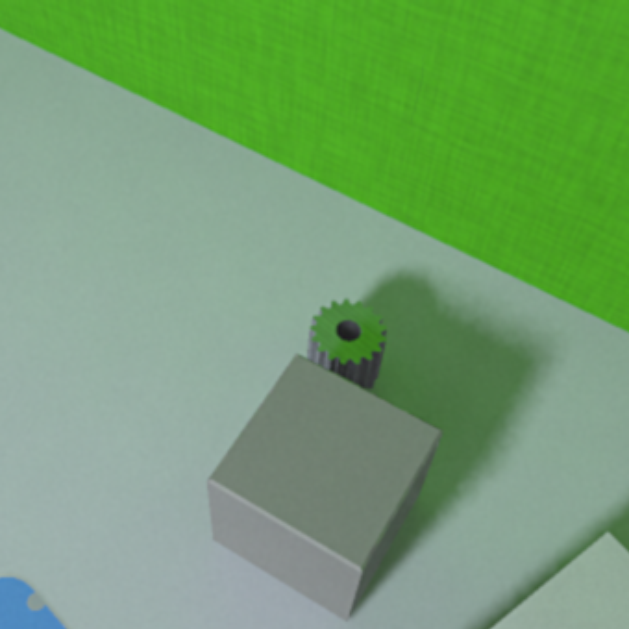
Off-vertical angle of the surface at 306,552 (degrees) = 0
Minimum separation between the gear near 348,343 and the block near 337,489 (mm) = 15
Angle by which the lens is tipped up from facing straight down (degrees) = 33
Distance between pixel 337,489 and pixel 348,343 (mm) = 61
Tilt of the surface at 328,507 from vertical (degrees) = 90
